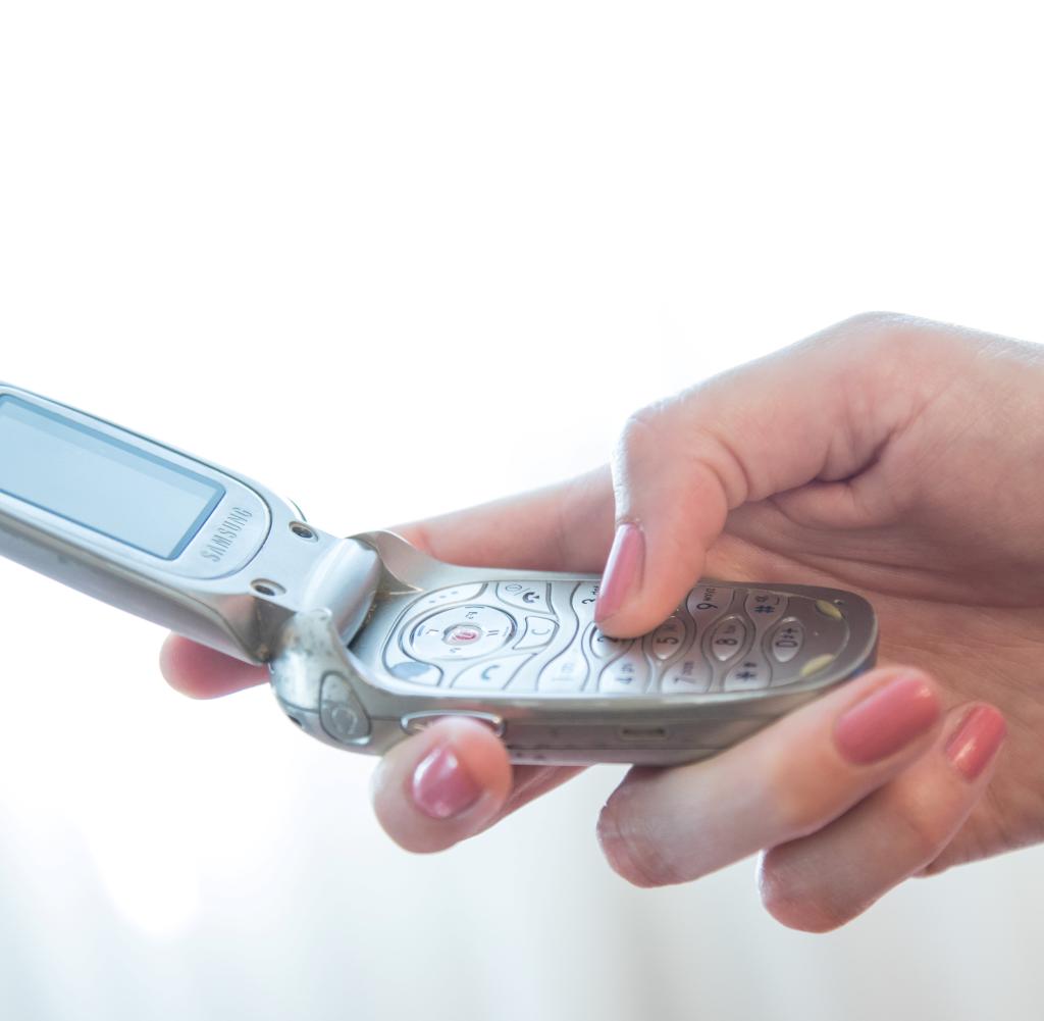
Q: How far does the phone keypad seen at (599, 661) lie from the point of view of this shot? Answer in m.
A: 0.254 metres.
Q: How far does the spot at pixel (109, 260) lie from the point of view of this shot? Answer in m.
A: 0.345 metres.
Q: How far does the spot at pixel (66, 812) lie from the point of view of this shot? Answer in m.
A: 0.358 metres.
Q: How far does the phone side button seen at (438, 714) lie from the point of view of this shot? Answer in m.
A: 0.247 metres.
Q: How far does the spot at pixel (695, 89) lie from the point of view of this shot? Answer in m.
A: 0.361 metres.
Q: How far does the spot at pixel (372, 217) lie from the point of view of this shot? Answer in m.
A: 0.355 metres.
